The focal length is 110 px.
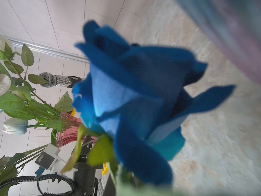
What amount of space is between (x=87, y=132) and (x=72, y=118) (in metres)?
0.268

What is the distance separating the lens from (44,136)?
1.941 feet

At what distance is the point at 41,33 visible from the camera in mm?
517

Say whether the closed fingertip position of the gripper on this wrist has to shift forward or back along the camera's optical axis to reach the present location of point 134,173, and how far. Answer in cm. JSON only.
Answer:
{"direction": "back", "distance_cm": 3.5}

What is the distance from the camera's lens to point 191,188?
171 mm

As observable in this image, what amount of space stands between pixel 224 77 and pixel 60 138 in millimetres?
343

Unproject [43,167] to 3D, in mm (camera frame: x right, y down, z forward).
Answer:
(-201, 148, 227)

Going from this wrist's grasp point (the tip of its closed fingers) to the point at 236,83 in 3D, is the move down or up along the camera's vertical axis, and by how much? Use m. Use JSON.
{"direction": "up", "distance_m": 0.070}

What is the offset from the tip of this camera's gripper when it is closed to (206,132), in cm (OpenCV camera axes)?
(11.5, -0.9, 7.2)

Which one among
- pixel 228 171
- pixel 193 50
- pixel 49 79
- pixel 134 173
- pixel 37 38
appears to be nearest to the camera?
pixel 134 173

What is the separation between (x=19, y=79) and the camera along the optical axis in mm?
275

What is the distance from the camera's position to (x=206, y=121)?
16.7 cm

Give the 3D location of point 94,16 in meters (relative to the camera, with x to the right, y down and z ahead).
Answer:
(-0.142, -0.292, 0.425)

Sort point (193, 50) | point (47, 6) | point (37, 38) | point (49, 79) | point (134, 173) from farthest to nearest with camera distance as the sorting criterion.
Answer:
point (37, 38), point (47, 6), point (49, 79), point (193, 50), point (134, 173)

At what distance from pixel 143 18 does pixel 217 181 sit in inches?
16.77

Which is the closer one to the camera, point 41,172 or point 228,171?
point 228,171

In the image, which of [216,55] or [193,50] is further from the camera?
[193,50]

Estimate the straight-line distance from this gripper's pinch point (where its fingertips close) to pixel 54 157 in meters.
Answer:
0.239

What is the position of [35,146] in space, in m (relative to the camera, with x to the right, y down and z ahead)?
(-0.548, 0.256, 0.568)

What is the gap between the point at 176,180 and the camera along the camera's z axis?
7.72 inches

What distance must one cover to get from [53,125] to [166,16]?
36.0 centimetres

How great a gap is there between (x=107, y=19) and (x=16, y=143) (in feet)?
2.459

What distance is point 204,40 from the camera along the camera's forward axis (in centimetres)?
18.6

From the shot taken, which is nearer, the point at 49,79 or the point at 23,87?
the point at 23,87

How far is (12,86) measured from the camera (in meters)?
0.212

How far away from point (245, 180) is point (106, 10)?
0.507m

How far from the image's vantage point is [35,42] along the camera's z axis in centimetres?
58.4
